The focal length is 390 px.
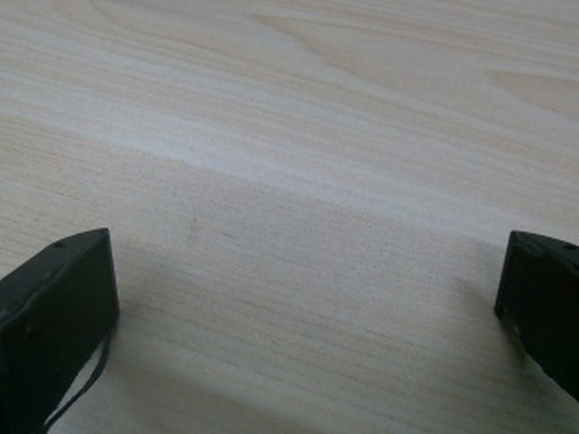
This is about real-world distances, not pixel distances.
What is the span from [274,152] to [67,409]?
0.272 ft

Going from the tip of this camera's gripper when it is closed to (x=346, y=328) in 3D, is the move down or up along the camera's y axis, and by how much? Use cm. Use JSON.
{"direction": "down", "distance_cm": 2.1}

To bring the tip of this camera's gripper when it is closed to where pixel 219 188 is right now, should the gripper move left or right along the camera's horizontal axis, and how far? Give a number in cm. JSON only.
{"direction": "left", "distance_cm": 2.4}

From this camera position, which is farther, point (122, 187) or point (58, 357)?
point (122, 187)

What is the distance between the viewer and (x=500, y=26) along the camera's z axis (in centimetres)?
14.8

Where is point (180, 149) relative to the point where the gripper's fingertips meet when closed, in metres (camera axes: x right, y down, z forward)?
(-0.037, -0.027, 0.006)

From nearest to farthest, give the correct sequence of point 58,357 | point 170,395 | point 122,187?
point 58,357
point 170,395
point 122,187

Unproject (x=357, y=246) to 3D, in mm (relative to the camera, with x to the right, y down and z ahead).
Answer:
(18, 8, 107)

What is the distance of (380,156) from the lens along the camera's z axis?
0.395ft

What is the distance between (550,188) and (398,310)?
0.061 metres

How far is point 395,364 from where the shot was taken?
0.311ft

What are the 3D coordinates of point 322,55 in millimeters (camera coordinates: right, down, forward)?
(12, -57, 138)

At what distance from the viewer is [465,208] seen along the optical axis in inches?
4.48

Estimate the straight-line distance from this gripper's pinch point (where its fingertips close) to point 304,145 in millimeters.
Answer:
30

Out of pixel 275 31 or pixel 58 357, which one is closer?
pixel 58 357

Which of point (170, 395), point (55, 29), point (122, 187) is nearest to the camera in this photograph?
point (170, 395)

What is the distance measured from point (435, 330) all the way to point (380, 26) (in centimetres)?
10.9

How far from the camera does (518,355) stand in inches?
3.83

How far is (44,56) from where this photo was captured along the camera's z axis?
0.133 metres

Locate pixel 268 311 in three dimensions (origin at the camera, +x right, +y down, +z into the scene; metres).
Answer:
(-0.005, 0.024, 0.099)

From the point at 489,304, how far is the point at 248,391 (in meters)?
0.064

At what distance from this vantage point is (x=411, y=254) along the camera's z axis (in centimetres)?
10.7

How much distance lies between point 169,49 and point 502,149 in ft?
0.378

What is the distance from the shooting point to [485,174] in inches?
4.69

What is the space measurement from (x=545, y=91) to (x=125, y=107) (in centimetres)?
13.9

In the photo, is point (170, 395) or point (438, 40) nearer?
point (170, 395)

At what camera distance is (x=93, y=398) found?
88mm
